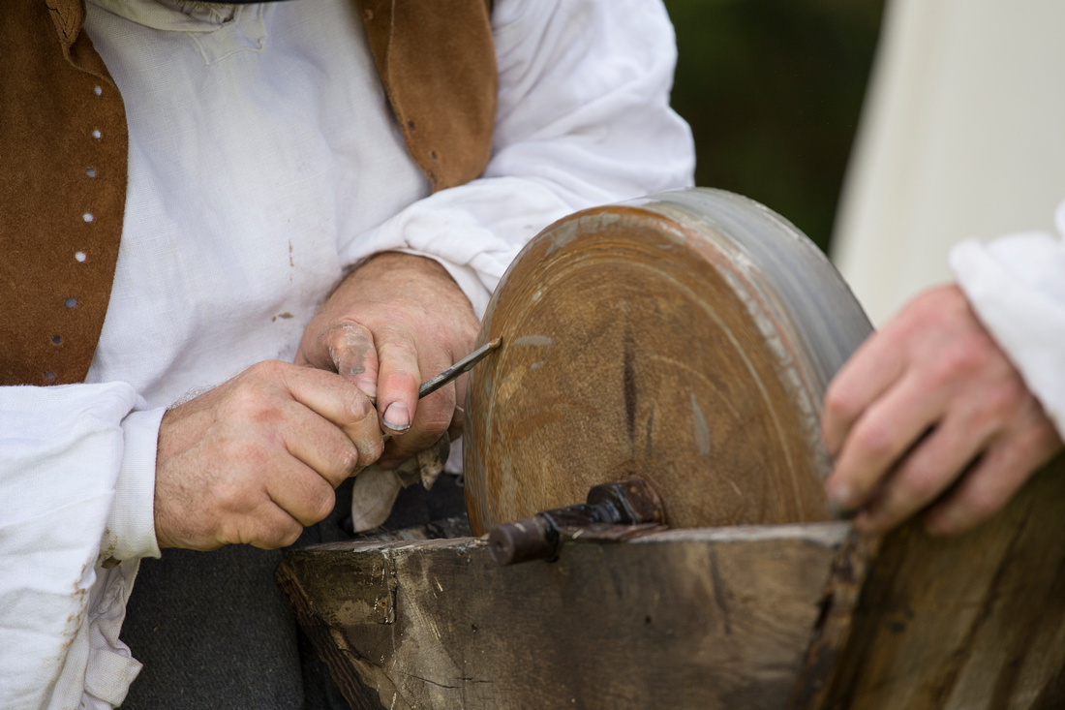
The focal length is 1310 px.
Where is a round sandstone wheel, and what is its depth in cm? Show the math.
Pixel: (661, 364)
Endpoints: (467, 422), (860, 307)
Size in the image = √((860 - 467)² + (422 - 307)²) = 409 px
Physical size ≈ 28.0 cm
Distance from the camera = focal length × physical size / size in the image = 1310 × 28.0 / 409 = 89.7 cm
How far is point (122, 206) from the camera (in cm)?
115.7
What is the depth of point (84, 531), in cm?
100.5
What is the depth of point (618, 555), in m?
0.848
